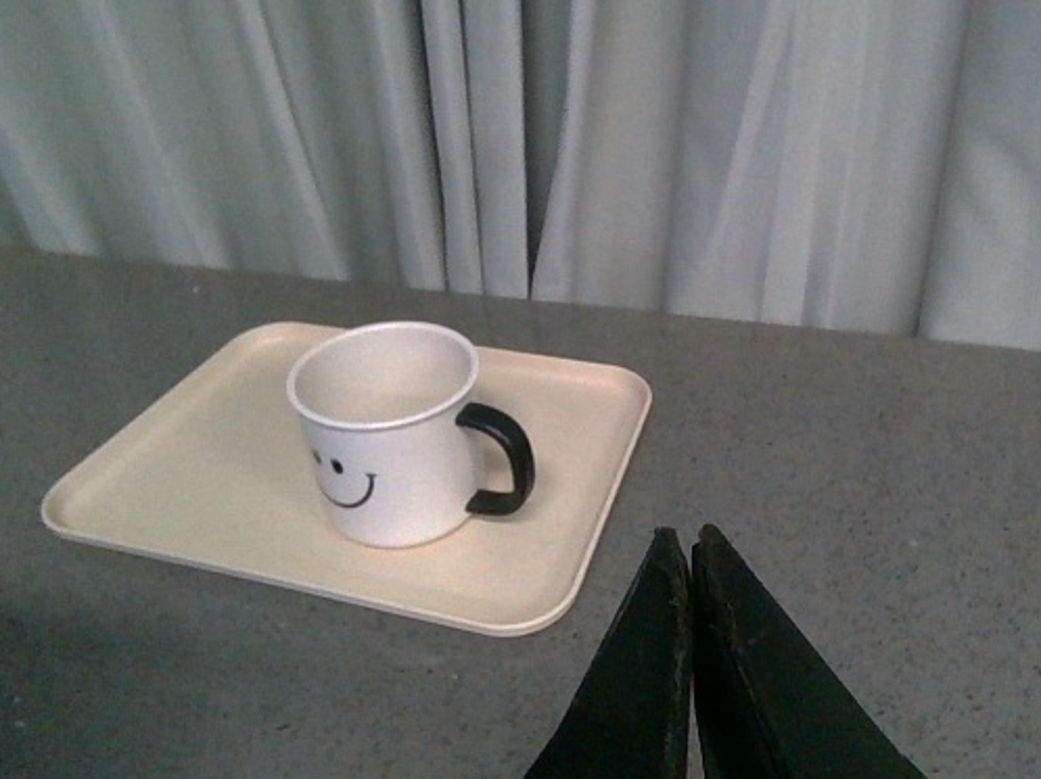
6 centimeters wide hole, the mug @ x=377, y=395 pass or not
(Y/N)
N

